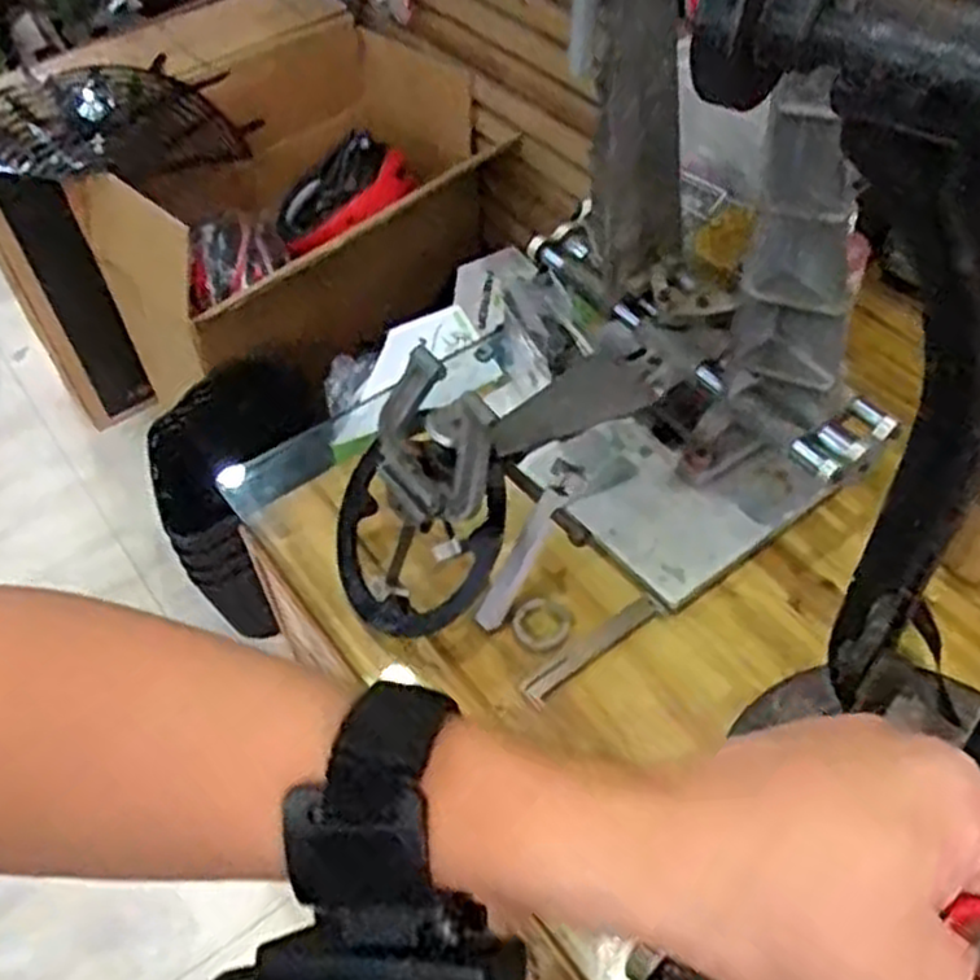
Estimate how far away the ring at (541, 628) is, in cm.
78.6
